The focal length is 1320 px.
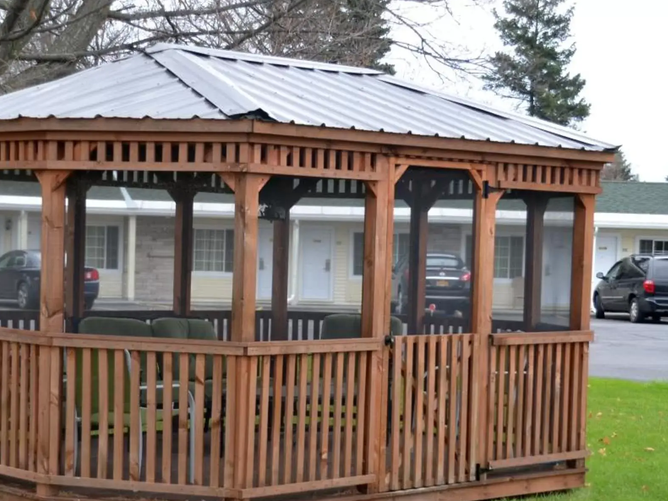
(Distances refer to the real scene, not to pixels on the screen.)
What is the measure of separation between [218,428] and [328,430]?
3.81 ft

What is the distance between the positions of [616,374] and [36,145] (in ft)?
39.7

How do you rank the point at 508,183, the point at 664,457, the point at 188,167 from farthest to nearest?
the point at 664,457, the point at 508,183, the point at 188,167

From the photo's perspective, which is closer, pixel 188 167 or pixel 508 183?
pixel 188 167

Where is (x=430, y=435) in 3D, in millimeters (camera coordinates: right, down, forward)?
(626, 1204, 8595)

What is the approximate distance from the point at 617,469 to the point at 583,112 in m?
41.0

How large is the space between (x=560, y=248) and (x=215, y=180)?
2796 millimetres

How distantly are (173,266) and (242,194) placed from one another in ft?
12.1

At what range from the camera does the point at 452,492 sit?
28.8 feet

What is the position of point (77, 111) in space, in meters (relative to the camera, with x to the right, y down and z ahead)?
(-1.50, -0.82, 7.76)

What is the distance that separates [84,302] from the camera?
1053 cm

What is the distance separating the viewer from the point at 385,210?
8209 mm

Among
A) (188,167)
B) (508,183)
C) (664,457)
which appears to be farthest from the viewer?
(664,457)

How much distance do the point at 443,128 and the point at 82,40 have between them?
7.43m

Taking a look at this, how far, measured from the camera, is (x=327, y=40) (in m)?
16.5

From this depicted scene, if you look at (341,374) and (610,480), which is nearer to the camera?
(341,374)

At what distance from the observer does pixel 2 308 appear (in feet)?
31.7

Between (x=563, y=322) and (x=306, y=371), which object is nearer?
(x=306, y=371)

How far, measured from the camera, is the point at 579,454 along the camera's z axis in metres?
9.56

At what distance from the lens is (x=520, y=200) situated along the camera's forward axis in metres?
9.57

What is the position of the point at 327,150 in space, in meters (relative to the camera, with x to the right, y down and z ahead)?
(-0.04, -0.59, 7.89)

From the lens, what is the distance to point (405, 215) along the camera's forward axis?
1024 cm

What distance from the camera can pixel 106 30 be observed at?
16976 millimetres
